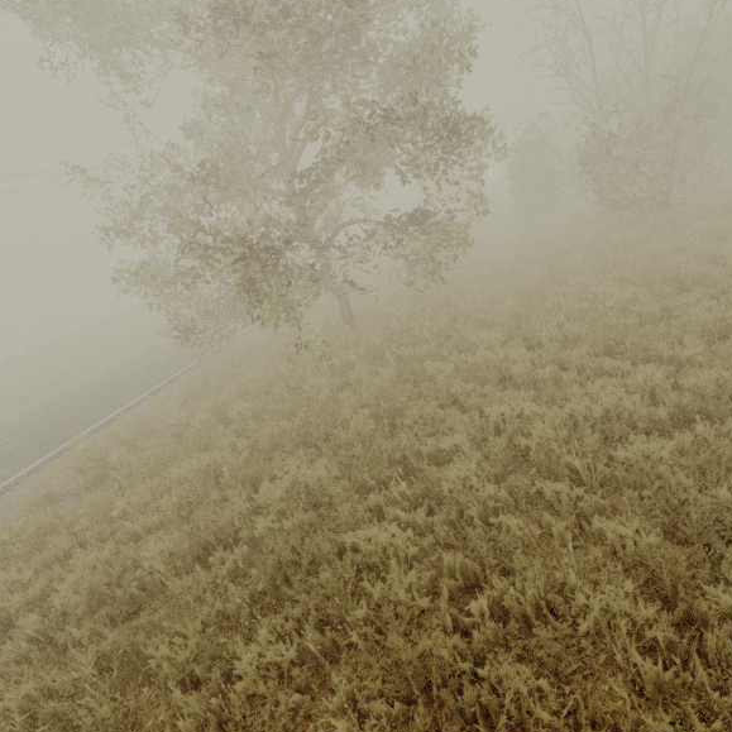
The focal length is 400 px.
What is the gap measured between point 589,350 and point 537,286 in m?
4.42

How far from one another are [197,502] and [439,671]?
508 cm

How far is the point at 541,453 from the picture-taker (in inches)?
191

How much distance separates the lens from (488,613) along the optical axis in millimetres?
3475

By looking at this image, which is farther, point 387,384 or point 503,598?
point 387,384

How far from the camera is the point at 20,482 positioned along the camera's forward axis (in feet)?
30.7

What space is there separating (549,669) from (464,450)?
109 inches

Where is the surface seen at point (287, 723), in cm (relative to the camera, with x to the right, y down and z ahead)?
(-64, 290, 336)

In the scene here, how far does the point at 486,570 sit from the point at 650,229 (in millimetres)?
11794

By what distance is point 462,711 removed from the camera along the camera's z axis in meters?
3.03

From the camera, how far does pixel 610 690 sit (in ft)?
9.87

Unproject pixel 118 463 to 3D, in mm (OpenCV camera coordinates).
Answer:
(-5015, 1963, 8206)

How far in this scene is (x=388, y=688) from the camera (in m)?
3.27

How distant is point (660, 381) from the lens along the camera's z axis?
5.53 meters

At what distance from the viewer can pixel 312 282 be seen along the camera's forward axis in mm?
7426

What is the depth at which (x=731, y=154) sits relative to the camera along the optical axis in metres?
17.8

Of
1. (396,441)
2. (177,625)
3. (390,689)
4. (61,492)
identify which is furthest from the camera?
(61,492)

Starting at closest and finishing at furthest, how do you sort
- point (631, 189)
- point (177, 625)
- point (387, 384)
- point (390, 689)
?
point (390, 689)
point (177, 625)
point (387, 384)
point (631, 189)

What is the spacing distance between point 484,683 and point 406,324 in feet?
26.8

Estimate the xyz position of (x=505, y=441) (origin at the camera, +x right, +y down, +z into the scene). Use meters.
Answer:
(1.83, 0.99, 5.36)

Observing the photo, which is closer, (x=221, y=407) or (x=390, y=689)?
(x=390, y=689)

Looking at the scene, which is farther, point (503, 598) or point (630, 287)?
point (630, 287)

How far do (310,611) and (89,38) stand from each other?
1270 cm
